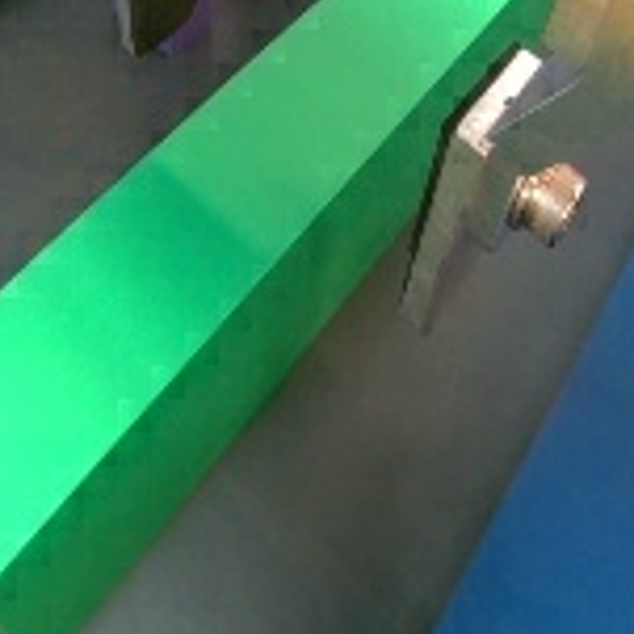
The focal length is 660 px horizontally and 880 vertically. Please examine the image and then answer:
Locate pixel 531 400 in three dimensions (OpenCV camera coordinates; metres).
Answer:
(0.051, 0.015, 0.165)

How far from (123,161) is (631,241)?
14.6 cm

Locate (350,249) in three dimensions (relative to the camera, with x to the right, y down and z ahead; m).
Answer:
(0.008, -0.012, 0.162)

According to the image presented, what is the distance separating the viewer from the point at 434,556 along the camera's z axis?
0.146 metres

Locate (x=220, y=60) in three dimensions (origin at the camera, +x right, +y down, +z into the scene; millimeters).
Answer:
(-33, -65, 217)

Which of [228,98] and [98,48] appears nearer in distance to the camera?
[228,98]

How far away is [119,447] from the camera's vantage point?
0.371 ft

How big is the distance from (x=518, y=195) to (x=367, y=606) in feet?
0.232

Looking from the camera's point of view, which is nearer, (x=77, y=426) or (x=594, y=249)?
(x=77, y=426)

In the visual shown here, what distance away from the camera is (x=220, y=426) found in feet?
0.474

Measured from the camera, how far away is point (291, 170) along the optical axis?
0.472 ft

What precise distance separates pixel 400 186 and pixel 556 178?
0.214 feet

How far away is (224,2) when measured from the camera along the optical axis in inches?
9.12

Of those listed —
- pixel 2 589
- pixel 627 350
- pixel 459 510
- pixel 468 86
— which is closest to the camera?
pixel 2 589

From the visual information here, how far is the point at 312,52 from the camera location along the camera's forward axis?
6.42 inches

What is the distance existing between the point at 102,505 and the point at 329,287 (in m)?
0.069

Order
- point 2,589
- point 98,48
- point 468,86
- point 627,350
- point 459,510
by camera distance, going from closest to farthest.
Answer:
point 2,589
point 627,350
point 459,510
point 468,86
point 98,48

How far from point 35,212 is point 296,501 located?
0.098m

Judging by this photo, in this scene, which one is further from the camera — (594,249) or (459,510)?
(594,249)

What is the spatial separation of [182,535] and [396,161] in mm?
82

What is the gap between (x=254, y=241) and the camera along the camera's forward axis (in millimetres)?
134

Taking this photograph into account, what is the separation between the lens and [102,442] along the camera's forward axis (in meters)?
0.112

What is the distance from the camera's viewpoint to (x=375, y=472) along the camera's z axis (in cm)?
15.3
